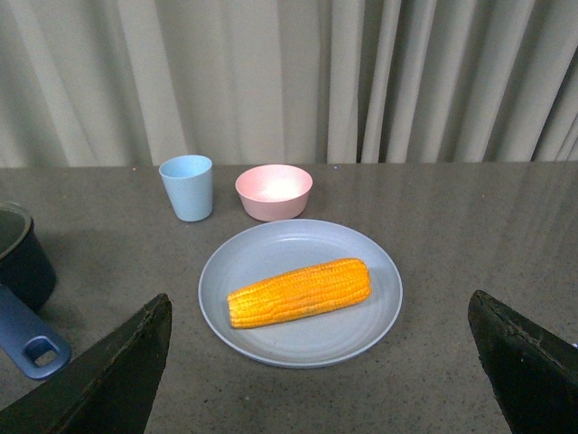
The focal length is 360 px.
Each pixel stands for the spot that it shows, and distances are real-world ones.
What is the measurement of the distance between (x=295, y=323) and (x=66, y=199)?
480 mm

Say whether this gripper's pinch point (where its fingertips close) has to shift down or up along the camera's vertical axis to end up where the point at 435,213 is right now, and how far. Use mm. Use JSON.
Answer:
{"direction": "up", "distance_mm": 34}

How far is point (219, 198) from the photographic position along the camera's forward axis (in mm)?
611

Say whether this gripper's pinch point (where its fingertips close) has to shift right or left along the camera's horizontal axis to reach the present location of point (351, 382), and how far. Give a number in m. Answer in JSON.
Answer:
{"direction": "right", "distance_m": 0.050}

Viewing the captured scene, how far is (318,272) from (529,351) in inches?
11.93

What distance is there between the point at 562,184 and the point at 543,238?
0.205 metres

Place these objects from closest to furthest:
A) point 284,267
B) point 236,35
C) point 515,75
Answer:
point 284,267, point 236,35, point 515,75

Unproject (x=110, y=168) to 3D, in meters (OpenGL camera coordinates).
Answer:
(-0.357, 0.105, -0.715)

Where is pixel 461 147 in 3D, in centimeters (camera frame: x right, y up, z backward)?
(35.5, 15.1, -73.5)

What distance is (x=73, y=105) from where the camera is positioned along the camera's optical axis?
0.646 m

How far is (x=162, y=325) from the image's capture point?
0.092m

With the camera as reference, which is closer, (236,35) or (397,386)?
(397,386)

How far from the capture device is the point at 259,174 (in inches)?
23.42

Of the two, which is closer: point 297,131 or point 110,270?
point 110,270

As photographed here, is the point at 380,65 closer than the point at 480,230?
No

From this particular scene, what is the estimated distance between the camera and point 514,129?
0.694 metres

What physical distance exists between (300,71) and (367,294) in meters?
0.430

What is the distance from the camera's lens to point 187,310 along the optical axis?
0.405 meters

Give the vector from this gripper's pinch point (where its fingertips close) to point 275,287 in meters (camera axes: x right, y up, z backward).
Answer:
(-0.022, -0.045, -0.265)

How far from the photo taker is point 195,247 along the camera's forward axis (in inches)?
19.77

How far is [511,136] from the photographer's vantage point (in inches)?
27.62

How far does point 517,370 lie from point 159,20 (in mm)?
655

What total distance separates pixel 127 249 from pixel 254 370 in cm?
27.0

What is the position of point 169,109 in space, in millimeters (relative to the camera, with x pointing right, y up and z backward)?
(-217, 201, -647)

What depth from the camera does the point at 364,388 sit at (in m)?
0.326

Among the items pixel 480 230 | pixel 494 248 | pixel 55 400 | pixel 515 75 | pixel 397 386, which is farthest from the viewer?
pixel 515 75

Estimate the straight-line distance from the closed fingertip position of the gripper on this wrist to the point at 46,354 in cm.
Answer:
27.2
